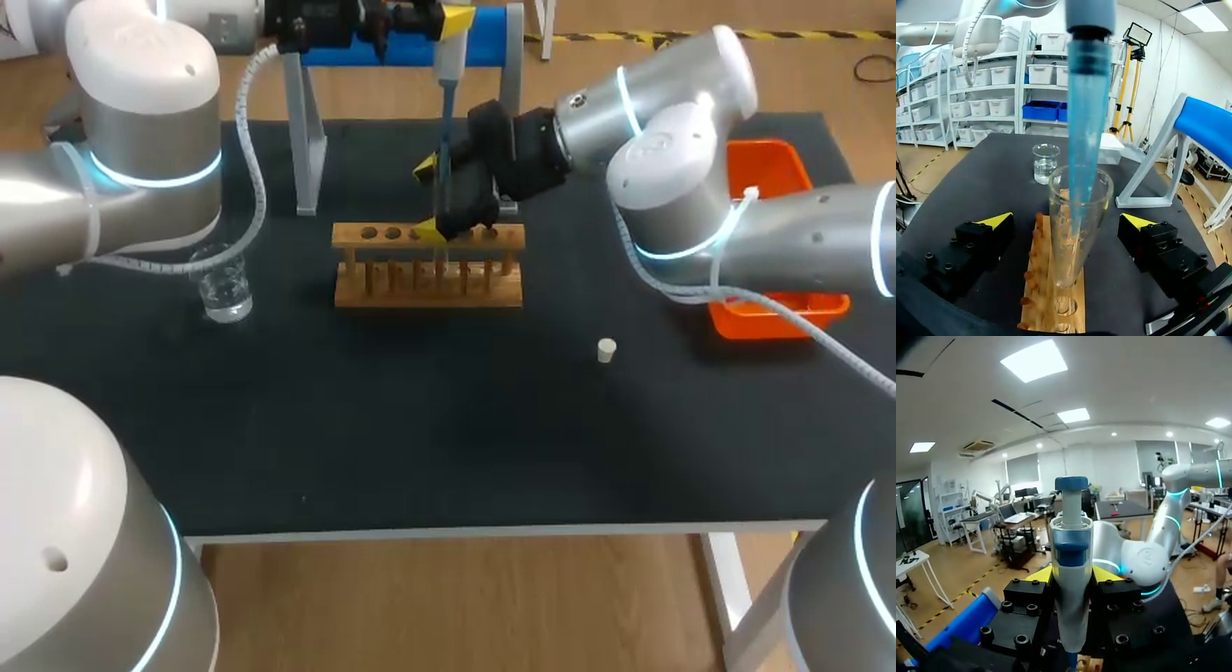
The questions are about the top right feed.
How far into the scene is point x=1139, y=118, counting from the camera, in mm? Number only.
2137
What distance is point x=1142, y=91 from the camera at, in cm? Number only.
188.8
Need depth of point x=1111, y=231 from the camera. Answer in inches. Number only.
10.1
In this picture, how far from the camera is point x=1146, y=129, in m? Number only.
2.228
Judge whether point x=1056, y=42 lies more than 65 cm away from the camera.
Yes
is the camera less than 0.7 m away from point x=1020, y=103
No
